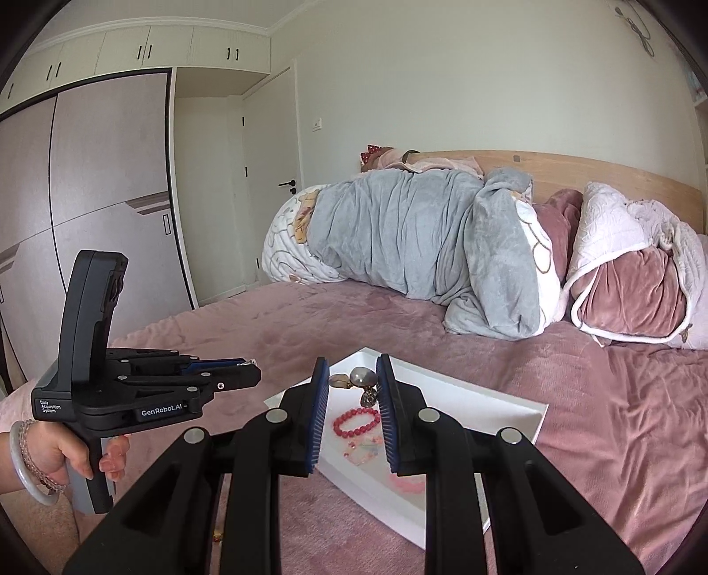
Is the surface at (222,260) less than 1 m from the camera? No
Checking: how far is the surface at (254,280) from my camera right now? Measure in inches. 107.8 in
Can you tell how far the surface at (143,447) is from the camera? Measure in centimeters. 30.3 cm
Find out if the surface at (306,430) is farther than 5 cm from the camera Yes
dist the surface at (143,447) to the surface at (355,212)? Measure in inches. 34.5 in
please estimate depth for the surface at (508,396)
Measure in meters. 0.255 m
